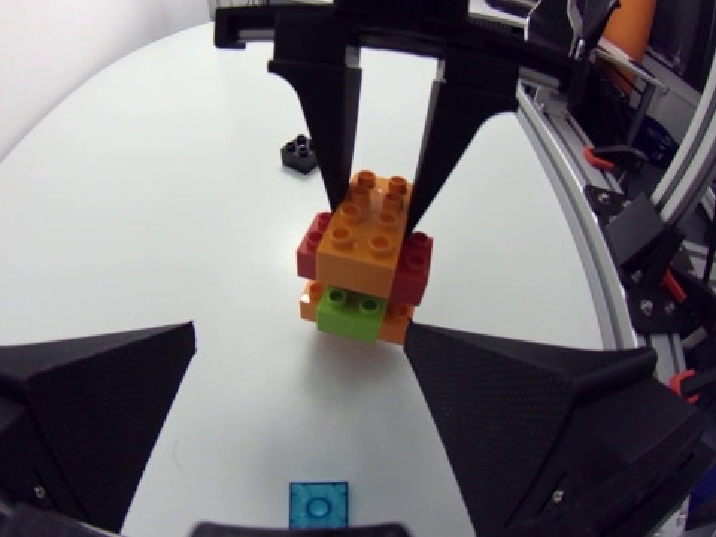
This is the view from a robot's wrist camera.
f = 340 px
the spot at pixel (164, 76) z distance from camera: 46.8 centimeters
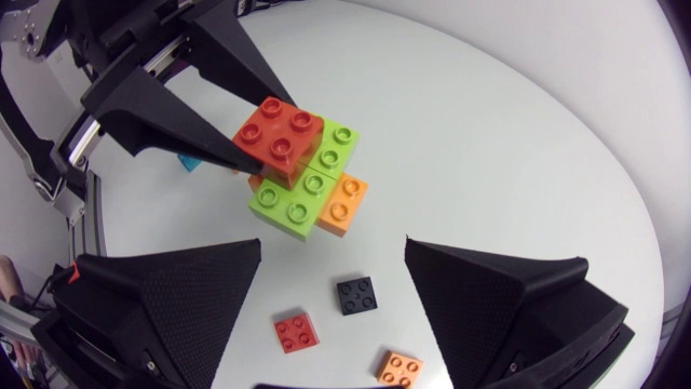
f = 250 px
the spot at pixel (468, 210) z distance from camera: 25.6 centimeters
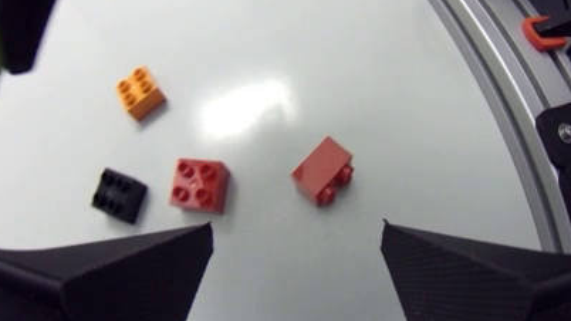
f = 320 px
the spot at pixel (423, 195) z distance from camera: 19.6 centimeters
